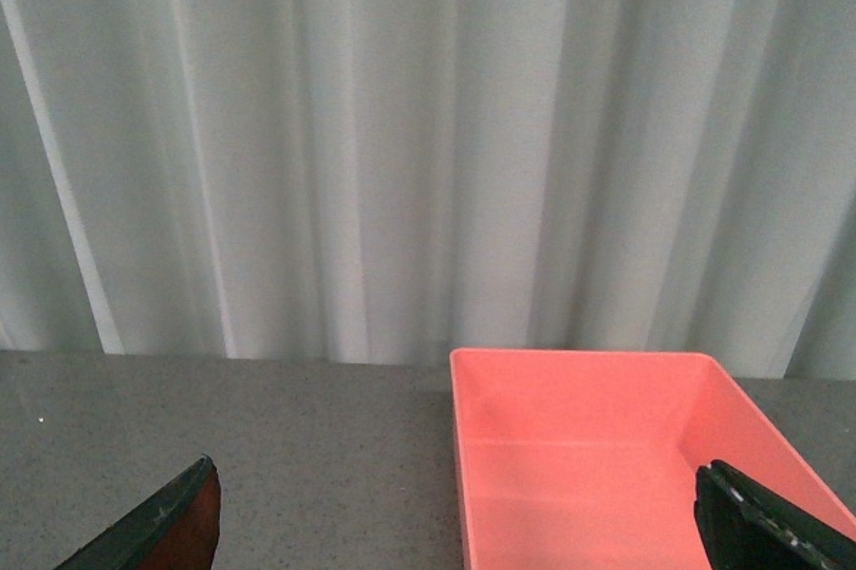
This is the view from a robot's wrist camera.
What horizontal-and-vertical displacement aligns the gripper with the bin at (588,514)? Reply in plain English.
5.8 inches right and 11.4 inches down.
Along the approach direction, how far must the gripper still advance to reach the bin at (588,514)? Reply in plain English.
10.5 inches or so.
